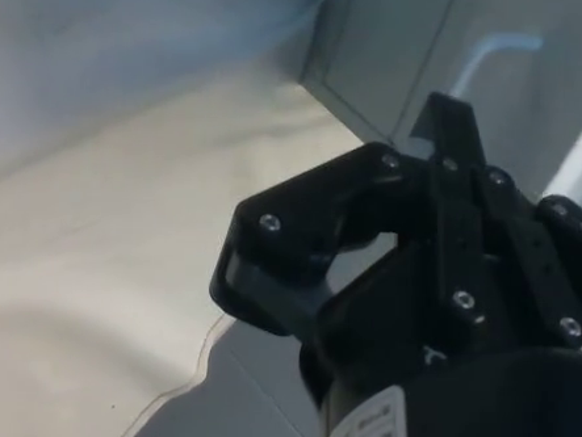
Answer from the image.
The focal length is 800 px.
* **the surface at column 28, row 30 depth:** 43.5 cm.
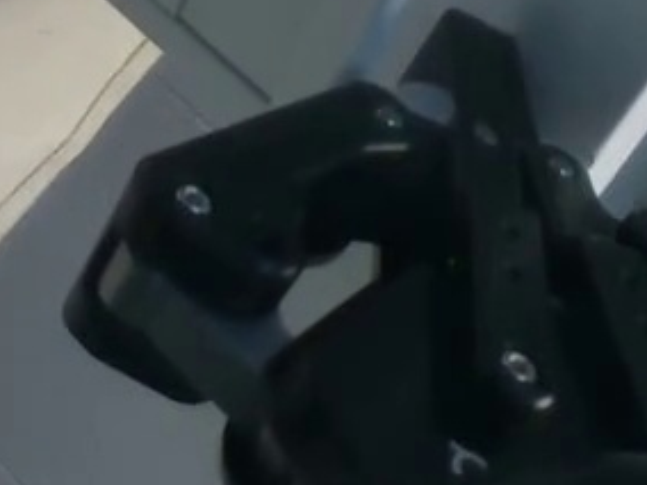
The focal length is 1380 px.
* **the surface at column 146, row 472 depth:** 135.4 cm.
